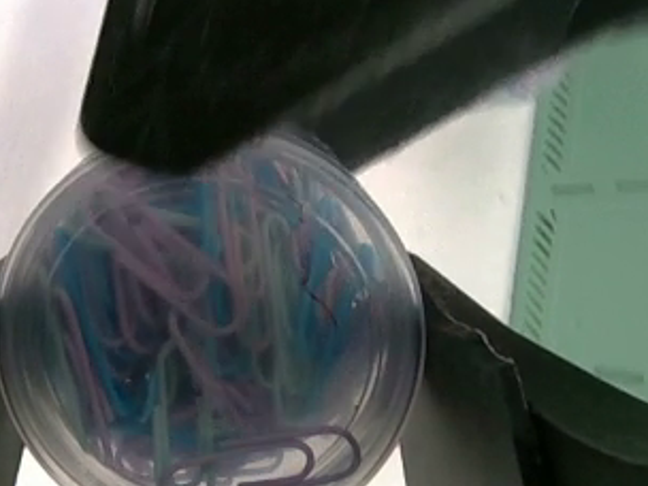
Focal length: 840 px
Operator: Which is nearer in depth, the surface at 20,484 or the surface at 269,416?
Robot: The surface at 269,416, I think.
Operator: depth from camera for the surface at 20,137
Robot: The camera is 28.5 cm from the surface at 20,137.
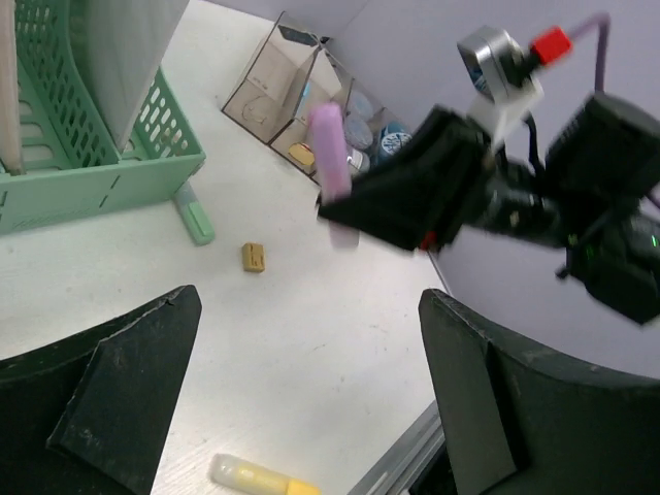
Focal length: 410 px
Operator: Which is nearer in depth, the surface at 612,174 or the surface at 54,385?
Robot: The surface at 54,385, I think.
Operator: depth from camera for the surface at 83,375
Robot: The camera is 8.0 cm from the surface at 83,375.
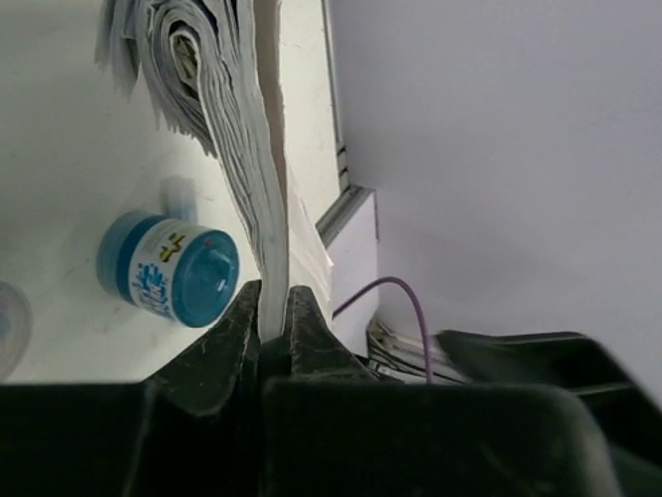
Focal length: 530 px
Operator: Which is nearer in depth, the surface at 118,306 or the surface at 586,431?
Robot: The surface at 586,431, I think.
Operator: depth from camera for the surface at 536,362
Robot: The camera is 18.6 cm from the surface at 536,362.
